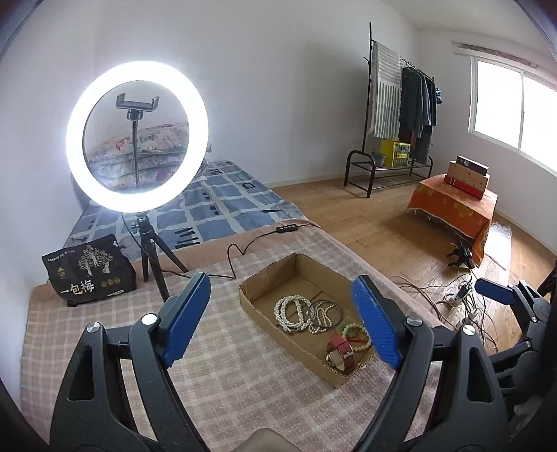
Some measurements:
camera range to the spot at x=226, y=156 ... 161 cm
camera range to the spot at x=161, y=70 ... 22 cm
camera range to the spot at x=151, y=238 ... 37 cm
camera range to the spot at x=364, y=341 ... 32 cm
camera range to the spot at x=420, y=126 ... 169 cm
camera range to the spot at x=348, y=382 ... 26 cm
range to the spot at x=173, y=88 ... 25 cm
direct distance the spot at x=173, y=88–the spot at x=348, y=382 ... 54 cm
